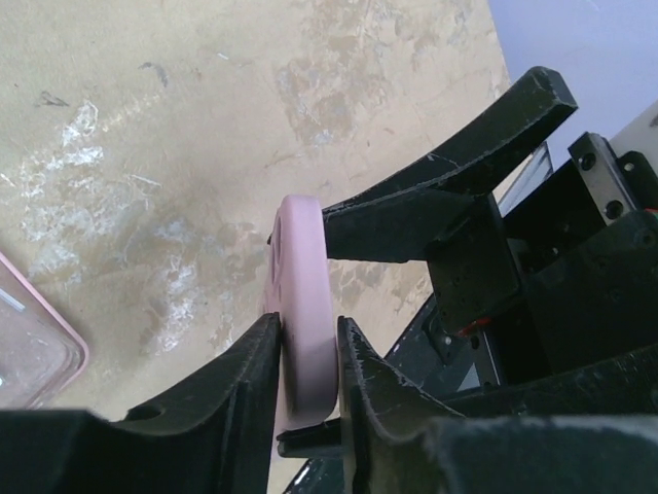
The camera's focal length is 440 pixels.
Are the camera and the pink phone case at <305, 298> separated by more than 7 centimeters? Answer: yep
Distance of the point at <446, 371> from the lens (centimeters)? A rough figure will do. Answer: The camera is 53 centimeters from the point at <446, 371>.
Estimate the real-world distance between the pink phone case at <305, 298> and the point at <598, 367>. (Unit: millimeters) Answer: Close to 79 millimeters.
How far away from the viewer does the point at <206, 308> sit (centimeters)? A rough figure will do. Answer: Close to 33 centimeters.
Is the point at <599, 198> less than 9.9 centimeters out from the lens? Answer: nope
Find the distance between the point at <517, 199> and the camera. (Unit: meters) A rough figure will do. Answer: Roughly 0.65 meters.
